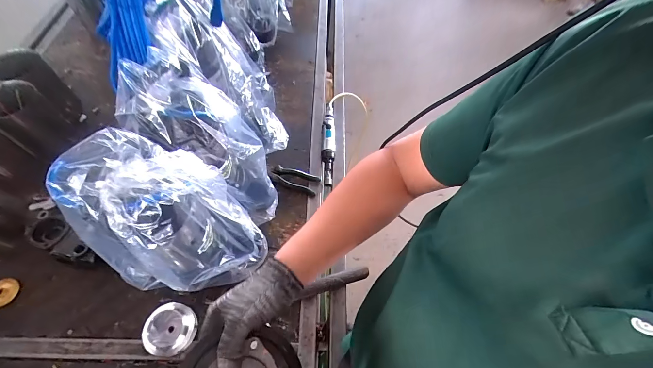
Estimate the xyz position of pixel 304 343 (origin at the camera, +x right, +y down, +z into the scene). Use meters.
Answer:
(-0.046, 0.329, 0.604)

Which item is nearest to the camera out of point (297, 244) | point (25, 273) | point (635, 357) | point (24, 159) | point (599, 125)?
point (635, 357)

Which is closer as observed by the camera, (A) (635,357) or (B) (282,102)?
(A) (635,357)

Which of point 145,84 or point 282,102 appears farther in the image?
point 282,102

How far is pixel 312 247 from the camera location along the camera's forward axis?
41.4 centimetres

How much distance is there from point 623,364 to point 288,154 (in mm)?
751

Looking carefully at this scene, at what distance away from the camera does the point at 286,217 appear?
75.3 cm

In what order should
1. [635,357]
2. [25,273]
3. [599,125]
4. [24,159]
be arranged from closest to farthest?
[635,357] < [599,125] < [25,273] < [24,159]

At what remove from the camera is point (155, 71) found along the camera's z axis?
1.431 ft

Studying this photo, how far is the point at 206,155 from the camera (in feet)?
1.59

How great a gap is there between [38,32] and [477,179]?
158.8 cm

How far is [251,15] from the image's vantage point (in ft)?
3.28

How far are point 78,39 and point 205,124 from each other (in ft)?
3.15

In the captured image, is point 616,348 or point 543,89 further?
point 543,89

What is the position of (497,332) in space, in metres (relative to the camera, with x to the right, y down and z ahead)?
(0.132, 0.115, 0.227)

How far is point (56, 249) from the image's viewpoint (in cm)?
59.9

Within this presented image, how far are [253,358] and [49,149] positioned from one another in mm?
827

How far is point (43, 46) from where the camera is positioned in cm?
107.0

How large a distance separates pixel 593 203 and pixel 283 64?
3.330 feet

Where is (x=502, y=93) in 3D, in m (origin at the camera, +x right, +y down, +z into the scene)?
(0.162, -0.083, 0.271)

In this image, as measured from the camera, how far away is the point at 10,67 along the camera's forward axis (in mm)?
779

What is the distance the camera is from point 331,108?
0.92 m

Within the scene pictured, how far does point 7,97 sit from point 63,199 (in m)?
0.68
